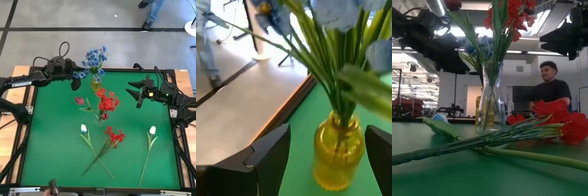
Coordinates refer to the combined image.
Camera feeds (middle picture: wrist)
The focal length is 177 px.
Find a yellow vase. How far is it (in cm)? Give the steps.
Pixel: (338, 149)
Endpoints: (314, 146), (361, 158)
Apparent span = √((361 - 314)² + (158 - 146)²) = 49 px
Real span ≈ 5.9 cm
Distance from the camera = focal length · real span / apparent span = 177 · 5.9 / 49 = 21.3 cm
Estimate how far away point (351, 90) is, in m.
0.139
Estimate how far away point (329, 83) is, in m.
0.151
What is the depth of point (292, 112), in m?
0.380
